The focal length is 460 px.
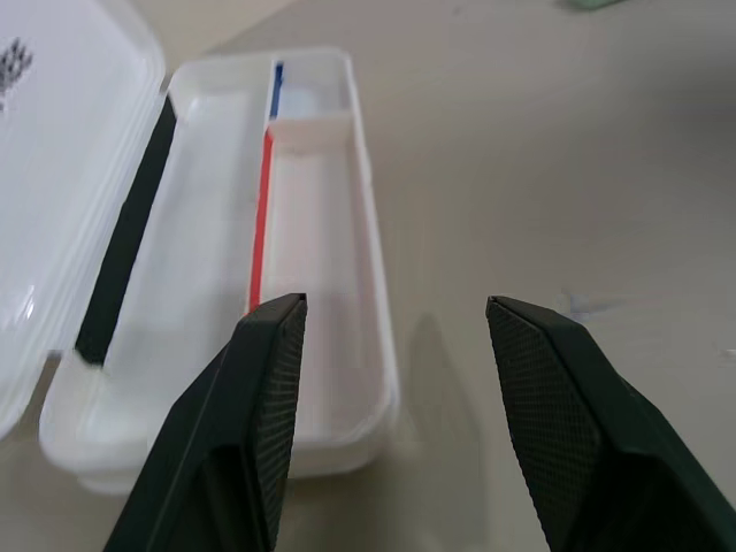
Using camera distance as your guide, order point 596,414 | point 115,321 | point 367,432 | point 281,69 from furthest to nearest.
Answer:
point 281,69
point 115,321
point 367,432
point 596,414

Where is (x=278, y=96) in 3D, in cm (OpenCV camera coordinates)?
(-4.4, -9.1, 22.4)

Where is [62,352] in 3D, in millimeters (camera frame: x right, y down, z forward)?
(-89, 22, 130)

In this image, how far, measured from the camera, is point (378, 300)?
5.22 inches

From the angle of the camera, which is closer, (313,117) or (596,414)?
(596,414)

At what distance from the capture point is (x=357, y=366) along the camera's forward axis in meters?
0.135

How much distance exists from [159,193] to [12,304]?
0.256 ft

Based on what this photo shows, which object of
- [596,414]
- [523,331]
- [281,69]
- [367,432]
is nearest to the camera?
[596,414]

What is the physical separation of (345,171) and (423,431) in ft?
0.380

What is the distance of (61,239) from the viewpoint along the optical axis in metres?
0.143

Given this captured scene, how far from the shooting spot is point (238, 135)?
0.213 metres

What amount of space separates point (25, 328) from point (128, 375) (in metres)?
0.030

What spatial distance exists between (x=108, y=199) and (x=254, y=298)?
70 mm

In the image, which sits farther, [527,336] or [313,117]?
[313,117]

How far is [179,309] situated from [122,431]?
1.68 inches

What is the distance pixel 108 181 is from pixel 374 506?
0.483 feet

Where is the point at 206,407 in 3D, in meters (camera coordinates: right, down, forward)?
(-0.023, 0.018, 0.064)

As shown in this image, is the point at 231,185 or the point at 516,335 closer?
the point at 516,335

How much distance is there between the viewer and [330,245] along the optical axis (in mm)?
168

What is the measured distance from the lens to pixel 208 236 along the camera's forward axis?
0.566 feet

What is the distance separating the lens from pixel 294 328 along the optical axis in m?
0.086

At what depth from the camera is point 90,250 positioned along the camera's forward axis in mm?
150

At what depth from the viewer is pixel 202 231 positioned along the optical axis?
17.4 centimetres
